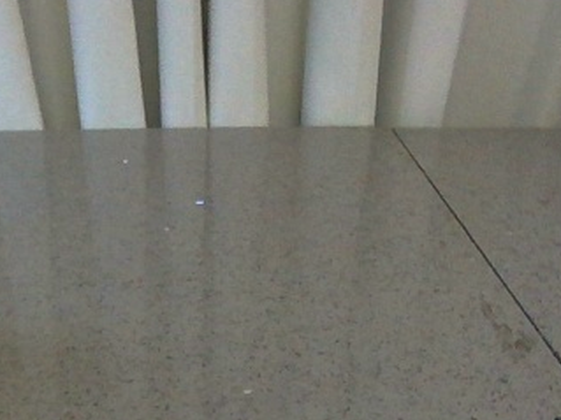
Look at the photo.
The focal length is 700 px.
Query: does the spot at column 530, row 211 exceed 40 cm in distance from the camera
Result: yes
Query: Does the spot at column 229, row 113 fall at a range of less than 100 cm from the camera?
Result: yes
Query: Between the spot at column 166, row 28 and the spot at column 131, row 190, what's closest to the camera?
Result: spot at column 131, row 190
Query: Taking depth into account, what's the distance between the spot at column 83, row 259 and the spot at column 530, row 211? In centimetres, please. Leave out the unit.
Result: 34.2
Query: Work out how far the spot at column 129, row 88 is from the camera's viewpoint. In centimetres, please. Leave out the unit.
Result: 71.9
